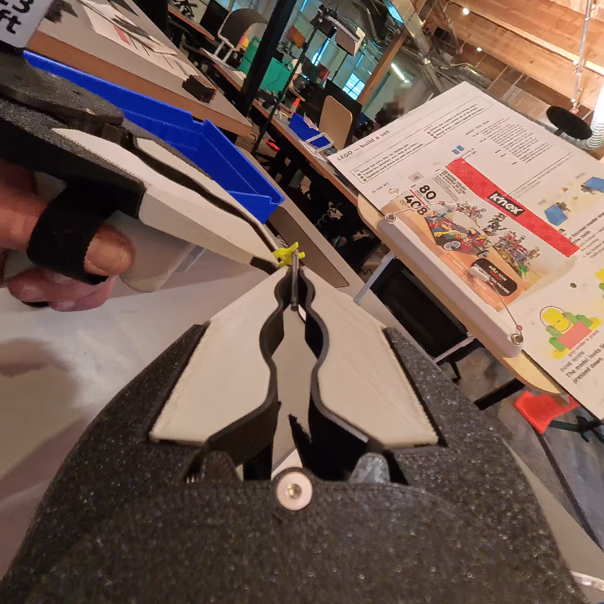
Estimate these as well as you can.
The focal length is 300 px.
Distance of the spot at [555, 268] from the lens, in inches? 13.7in
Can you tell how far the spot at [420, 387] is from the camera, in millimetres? 76mm
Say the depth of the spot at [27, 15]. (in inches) 5.2in
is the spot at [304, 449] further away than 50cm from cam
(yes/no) No
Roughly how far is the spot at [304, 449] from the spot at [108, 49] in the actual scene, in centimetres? 81.9cm
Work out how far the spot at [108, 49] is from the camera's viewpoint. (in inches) 23.2in
